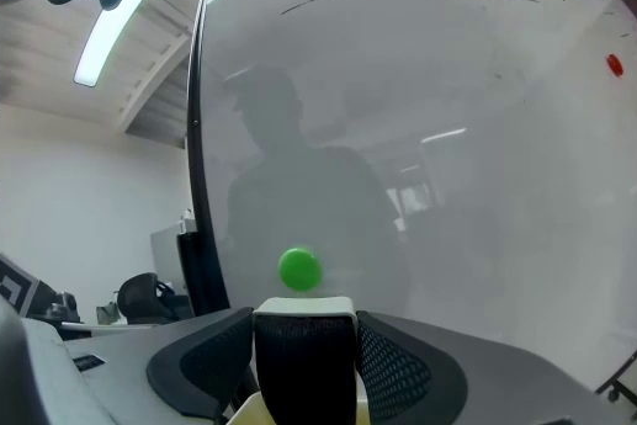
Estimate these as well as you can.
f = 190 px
2 inches of clearance, enough for the green magnet? True or false? True.
Between the green magnet near (300, 267) and the glossy whiteboard near (445, 136), what's the distance? Round it. 6 inches.
